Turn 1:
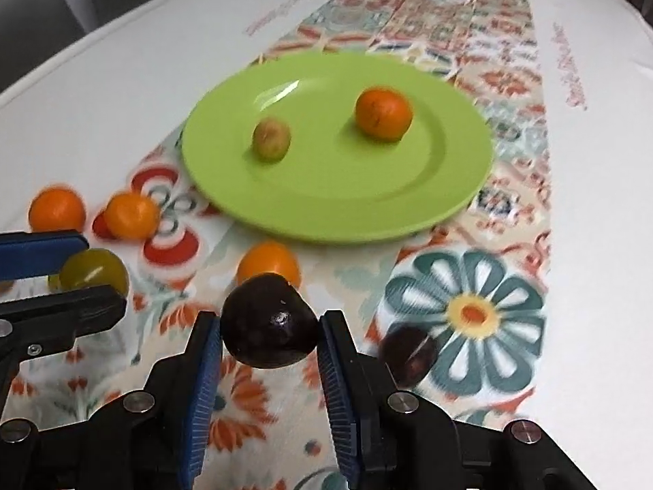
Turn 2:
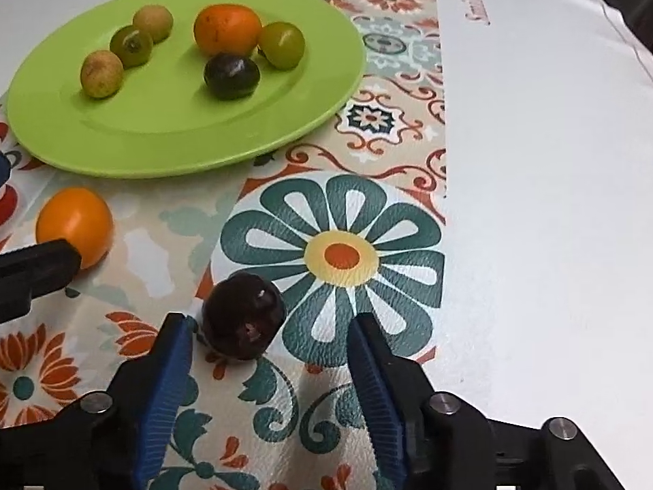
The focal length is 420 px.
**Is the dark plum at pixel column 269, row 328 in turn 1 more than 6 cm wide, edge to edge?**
Nope

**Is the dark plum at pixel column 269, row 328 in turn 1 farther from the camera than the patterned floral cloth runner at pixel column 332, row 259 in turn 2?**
Nope

